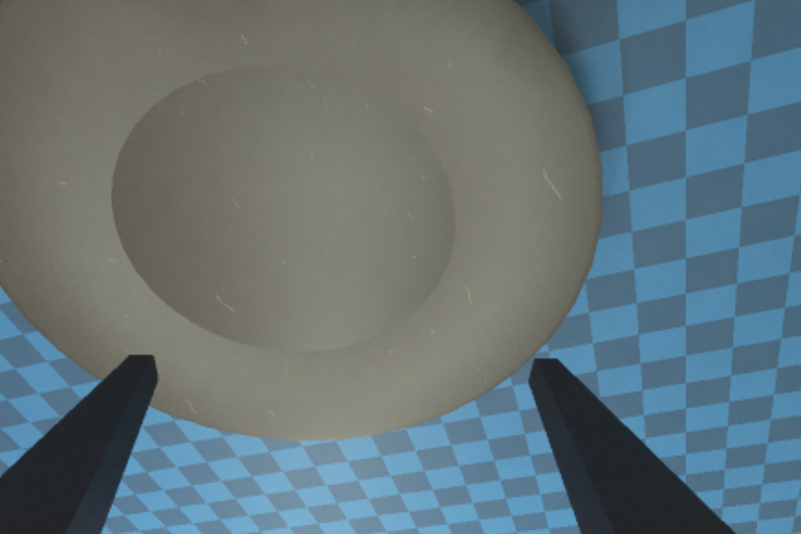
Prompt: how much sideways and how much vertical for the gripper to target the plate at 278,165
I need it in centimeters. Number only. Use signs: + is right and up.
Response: [-2.8, +0.4]

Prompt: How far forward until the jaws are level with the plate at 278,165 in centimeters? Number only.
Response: 10.8

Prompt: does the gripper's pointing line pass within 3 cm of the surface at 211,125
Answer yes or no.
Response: No.

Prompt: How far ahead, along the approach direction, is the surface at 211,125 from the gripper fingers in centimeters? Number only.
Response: 10.8

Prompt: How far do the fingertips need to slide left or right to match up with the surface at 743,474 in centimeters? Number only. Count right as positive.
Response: +24.9

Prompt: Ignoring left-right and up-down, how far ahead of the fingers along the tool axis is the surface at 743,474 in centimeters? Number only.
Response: 11.2

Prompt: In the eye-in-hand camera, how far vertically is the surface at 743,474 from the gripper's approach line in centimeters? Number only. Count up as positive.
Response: -21.2

